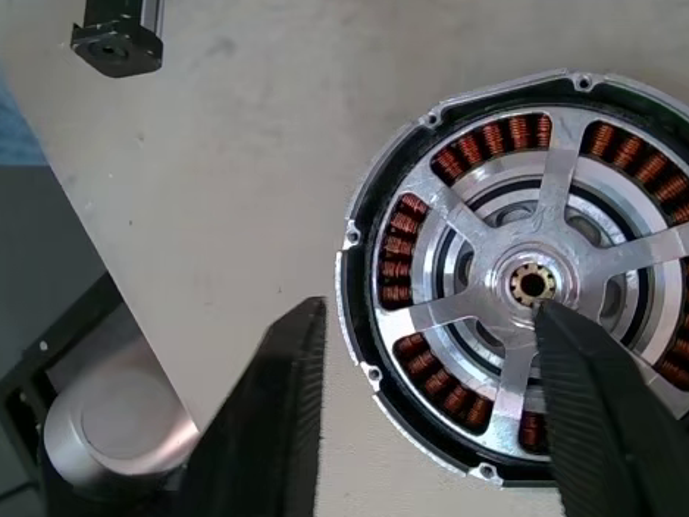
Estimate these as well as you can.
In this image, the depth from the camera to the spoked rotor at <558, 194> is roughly 11.9 cm.
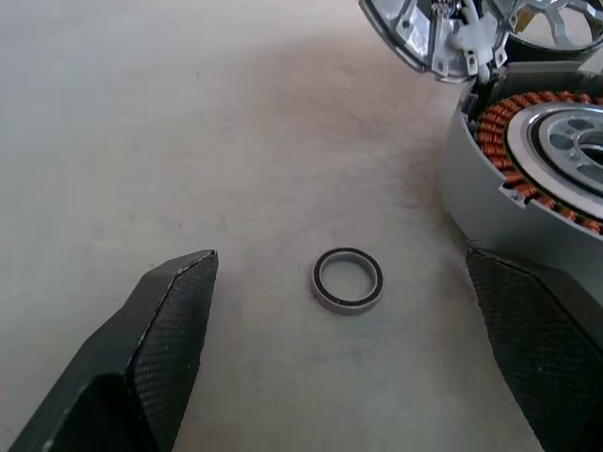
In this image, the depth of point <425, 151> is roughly 14.7 cm.
